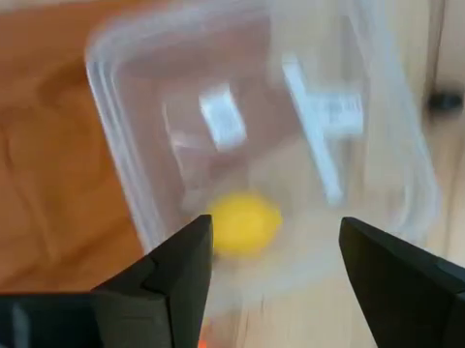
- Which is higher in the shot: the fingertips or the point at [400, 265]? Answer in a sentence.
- The fingertips are higher in the shot.
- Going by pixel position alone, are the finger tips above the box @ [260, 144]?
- No.
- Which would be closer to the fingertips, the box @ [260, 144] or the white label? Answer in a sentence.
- Checking the box against the white label, the one nearer my gripper is the box.
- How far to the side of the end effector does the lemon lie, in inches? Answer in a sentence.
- The side offset from the fingertips to the lemon works out to 0.4 inches to the left.
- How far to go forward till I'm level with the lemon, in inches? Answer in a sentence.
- Depth-wise, along the approach, the lemon lies in front of the fingers by 3.2 inches.
